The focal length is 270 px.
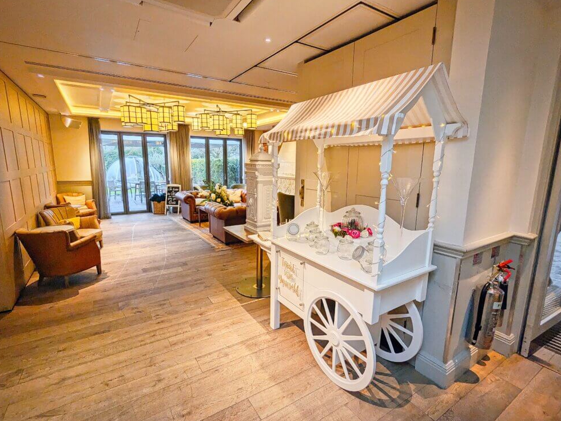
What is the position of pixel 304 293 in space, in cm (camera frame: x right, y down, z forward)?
(19, 68, 221)

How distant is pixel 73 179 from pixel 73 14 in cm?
649

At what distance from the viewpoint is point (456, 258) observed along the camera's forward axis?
74.6 inches

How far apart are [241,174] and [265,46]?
799cm

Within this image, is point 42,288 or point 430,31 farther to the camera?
point 42,288

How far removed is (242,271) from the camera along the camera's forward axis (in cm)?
404

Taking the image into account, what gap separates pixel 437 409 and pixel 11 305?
4114 mm

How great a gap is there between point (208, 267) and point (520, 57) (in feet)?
13.3

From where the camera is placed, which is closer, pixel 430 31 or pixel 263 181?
pixel 430 31

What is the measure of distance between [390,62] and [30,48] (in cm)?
344

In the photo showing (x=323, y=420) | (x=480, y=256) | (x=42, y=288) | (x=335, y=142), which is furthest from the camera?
(x=42, y=288)

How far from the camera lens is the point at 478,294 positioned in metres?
2.12

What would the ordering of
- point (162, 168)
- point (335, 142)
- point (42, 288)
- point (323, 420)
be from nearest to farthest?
point (323, 420), point (335, 142), point (42, 288), point (162, 168)

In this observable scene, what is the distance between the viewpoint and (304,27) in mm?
2333

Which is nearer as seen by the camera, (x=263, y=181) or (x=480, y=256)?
(x=480, y=256)

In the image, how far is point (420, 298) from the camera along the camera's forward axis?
2.00 m

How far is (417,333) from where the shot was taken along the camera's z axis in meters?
2.04

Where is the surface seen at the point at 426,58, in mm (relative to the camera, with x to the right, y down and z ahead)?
(1053, -1096, 1992)

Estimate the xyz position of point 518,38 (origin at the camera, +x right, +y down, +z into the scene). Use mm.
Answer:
(1604, -1155, 1863)

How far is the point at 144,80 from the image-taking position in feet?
12.5

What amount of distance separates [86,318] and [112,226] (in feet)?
15.2

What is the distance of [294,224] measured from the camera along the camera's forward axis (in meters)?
2.52

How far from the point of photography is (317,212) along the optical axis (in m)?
2.73
